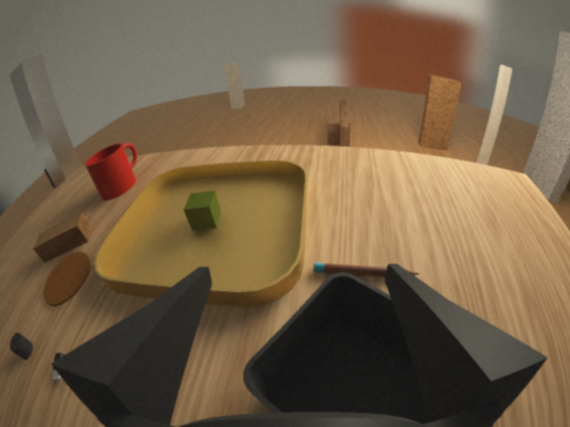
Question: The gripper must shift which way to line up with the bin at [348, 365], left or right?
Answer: The side of the gripper that the bin at [348, 365] is on is the right.

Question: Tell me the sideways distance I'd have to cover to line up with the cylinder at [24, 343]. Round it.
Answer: The side-to-side move that centers the gripper on the cylinder at [24, 343] is 13 inches left.

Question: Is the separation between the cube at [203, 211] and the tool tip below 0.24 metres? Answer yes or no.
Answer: yes

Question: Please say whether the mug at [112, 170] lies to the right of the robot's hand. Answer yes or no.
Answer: no

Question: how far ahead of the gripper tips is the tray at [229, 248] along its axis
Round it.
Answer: The forward offset of the tray at [229, 248] from the gripper's fingertips along the tool axis is 5 inches.

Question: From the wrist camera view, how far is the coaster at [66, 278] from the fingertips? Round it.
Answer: The coaster at [66, 278] lies roughly 13 inches from the fingertips.

